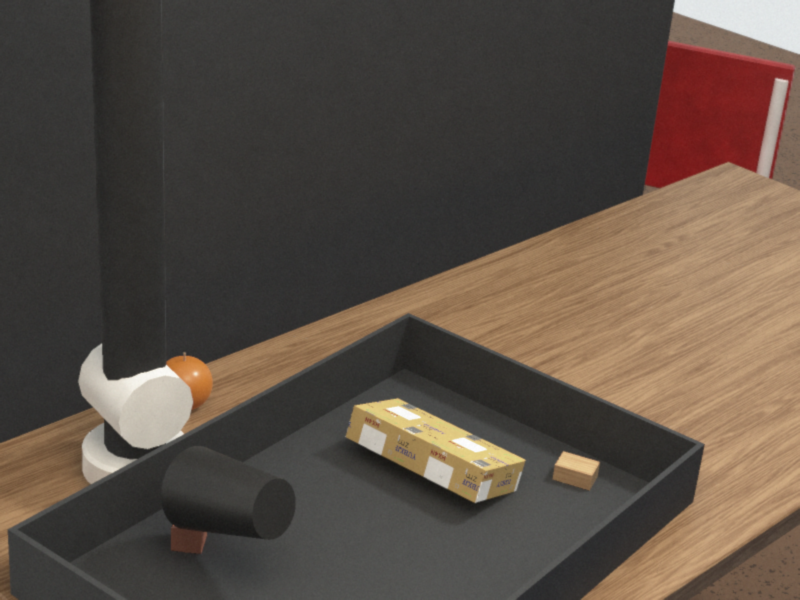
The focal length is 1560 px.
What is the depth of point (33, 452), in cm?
167.6
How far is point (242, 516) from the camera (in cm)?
143.3
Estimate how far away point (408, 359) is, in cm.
188.0
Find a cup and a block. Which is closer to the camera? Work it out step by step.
Cup: pixel (225, 496), depth ≈ 144.4 cm
Block: pixel (576, 470), depth ≈ 168.4 cm
Depths: 144.4 < 168.4
Closer to the camera: cup
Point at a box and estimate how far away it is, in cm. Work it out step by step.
Location: (435, 449)
Edge pixels: (353, 410), (516, 489)
Size in pixels = sqrt((516 - 353)^2 + (489 - 410)^2) = 181 px
True size ≈ 19.4 cm
Depth = focal length * true size / size in pixels = 1560 * 19.4 / 181 = 167.2 cm
